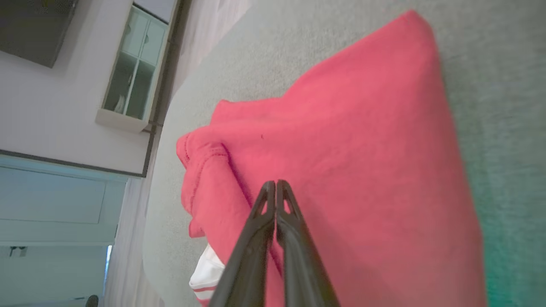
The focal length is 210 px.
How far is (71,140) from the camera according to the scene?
1754 mm

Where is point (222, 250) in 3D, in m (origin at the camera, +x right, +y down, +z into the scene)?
(-0.032, 0.051, 0.133)

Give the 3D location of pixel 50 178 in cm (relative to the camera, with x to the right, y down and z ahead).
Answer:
(-258.6, 9.4, 232.2)

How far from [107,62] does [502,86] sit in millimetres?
2618

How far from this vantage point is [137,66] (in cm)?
180.3

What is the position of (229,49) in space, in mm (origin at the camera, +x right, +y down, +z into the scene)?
(-59, -164, 282)

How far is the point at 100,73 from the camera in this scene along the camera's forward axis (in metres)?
1.857

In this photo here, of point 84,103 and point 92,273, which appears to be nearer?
point 84,103

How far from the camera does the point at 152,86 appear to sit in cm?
188.6

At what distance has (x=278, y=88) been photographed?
6.96 inches

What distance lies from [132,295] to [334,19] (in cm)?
242.9

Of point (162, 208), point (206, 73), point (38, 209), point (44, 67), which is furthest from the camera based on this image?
point (38, 209)

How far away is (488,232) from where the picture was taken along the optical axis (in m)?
0.074

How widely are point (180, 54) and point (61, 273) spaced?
9.639ft

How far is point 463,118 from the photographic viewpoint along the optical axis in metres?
0.084

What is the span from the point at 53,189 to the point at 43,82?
140.6cm

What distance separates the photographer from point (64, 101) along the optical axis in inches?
66.86

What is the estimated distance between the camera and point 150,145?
2.174 meters

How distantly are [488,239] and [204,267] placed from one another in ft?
0.615

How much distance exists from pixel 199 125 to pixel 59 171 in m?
3.198

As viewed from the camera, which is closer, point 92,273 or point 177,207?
point 177,207

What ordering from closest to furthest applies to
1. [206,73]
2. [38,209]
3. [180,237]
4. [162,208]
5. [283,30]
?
[283,30] → [180,237] → [206,73] → [162,208] → [38,209]

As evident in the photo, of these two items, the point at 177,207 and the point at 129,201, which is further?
the point at 129,201
